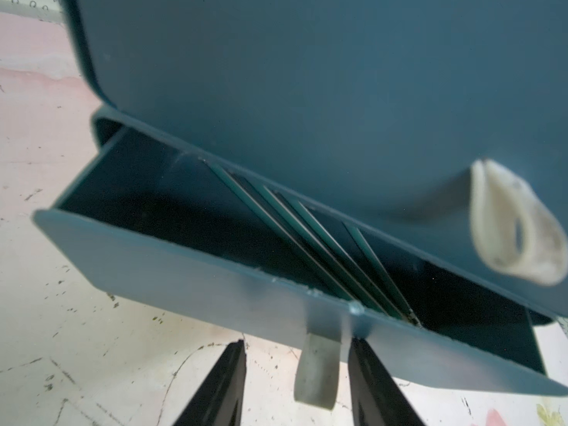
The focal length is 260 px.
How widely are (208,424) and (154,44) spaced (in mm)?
78

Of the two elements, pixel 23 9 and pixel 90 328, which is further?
pixel 23 9

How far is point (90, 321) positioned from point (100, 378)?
0.107ft

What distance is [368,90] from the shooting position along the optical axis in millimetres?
47

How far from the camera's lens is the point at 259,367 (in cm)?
19.6

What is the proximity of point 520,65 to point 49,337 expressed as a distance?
234 mm

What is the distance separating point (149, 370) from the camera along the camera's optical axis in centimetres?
17.3

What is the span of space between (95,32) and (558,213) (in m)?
0.11

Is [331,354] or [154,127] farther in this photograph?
[331,354]

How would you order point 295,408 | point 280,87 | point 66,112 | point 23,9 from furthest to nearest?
1. point 23,9
2. point 66,112
3. point 295,408
4. point 280,87

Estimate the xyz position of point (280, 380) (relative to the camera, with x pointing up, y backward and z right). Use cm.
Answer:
(-11.7, -19.7, -0.2)

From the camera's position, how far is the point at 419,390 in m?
0.23

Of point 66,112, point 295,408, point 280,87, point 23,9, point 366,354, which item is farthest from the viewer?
point 23,9

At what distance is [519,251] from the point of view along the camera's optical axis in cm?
4.5

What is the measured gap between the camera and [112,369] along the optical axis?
0.548ft

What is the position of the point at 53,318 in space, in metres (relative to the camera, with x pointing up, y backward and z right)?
(-0.060, -0.168, -0.140)

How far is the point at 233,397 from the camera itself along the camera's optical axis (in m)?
0.08

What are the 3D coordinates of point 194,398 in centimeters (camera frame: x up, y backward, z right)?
(-4.6, -7.0, -2.3)

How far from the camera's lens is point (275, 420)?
7.28 inches

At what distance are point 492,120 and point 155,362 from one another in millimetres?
208

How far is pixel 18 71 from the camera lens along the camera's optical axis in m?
0.23

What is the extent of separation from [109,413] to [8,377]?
5.6cm
